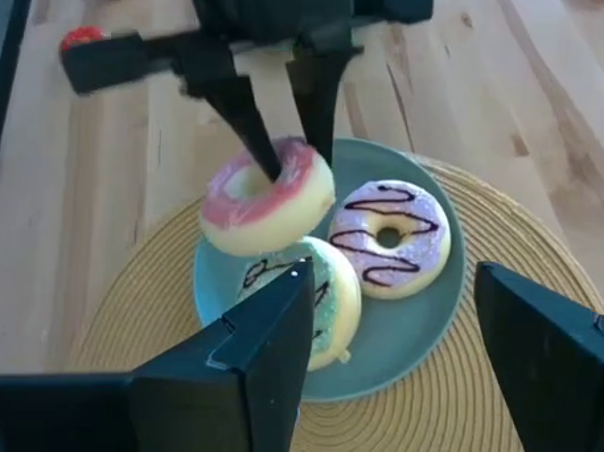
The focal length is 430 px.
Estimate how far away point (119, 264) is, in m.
0.33
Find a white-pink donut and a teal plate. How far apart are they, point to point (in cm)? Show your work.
White-pink donut: at (261, 213), depth ≈ 21.8 cm
Teal plate: at (405, 325), depth ≈ 28.1 cm
Offset in the image plane ≈ 10.8 cm
Depth offset = 28.1 − 21.8 = 6.3 cm
Total distance = √(offset in the image plane² + depth offset²) = √(10.8² + 6.3²) = 12.5 cm
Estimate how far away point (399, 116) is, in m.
0.36
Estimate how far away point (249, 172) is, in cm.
24.1
